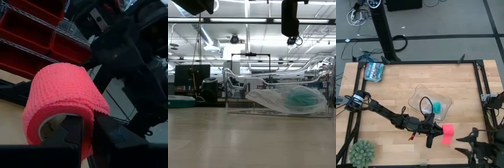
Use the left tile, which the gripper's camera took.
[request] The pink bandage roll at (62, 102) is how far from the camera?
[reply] Close to 0.084 m.
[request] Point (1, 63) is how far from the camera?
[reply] Close to 1.549 m.
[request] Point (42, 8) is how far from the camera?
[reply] Close to 1.482 m.
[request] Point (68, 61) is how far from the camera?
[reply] Close to 1.788 m.
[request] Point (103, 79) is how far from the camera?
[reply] Close to 0.438 m.
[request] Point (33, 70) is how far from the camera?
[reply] Close to 1.716 m.
